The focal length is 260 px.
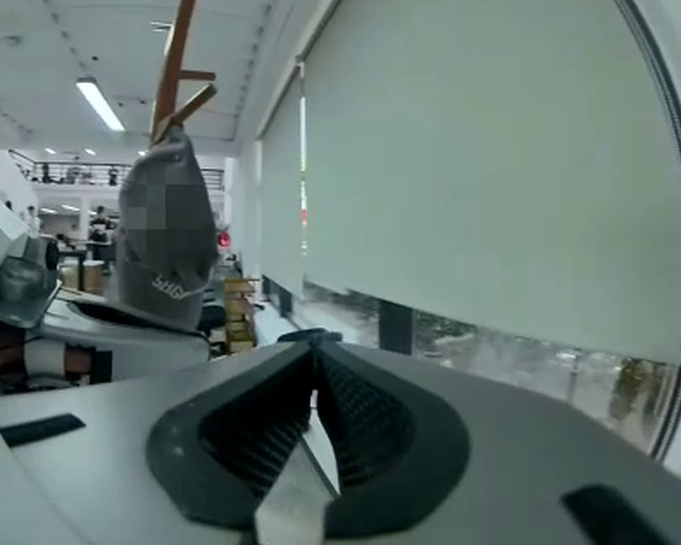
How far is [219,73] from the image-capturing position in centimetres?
202.1

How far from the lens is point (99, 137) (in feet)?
8.997

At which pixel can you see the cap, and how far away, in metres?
[168, 235], 0.239 metres

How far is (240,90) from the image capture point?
2.419 m

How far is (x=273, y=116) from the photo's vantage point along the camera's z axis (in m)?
2.467

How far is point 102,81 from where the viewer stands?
66.16 inches

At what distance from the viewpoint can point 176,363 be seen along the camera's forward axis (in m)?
0.139

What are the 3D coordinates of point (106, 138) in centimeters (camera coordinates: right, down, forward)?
(-374.8, -197.2, 281.5)

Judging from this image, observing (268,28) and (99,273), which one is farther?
(99,273)

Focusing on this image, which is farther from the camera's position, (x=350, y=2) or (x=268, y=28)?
(x=268, y=28)

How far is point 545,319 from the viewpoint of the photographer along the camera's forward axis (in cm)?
48.9

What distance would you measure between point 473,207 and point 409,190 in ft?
0.841

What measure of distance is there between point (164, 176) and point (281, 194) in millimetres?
2109

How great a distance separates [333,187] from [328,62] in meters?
0.789

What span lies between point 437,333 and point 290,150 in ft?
5.754

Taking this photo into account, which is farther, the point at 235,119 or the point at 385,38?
the point at 235,119

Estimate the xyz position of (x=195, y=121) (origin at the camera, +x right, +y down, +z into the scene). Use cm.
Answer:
(-214.6, -217.7, 305.9)

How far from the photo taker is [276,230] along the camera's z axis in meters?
2.419
